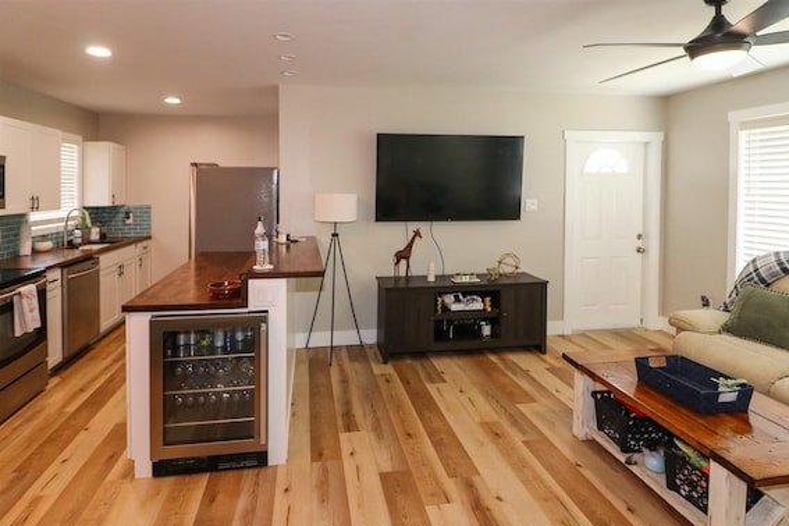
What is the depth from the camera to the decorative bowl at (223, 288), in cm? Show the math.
Opposite edges: (208, 288), (241, 288)
Physical size parallel to the image plane ≈ 17.1 cm
Size in pixels = 241 - 208 = 33 px
Focal length ≈ 640 px
Distance = focal length · physical size / size in pixels = 640 · 17.1 / 33 = 331.6 cm
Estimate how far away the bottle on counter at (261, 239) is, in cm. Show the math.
Opposite edges: (260, 216), (262, 268)
Physical size parallel to the image plane ≈ 28.2 cm
Size in pixels = √((262 - 260)² + (268 - 216)²) = 52 px
Distance = focal length · physical size / size in pixels = 640 · 28.2 / 52 = 347.1 cm
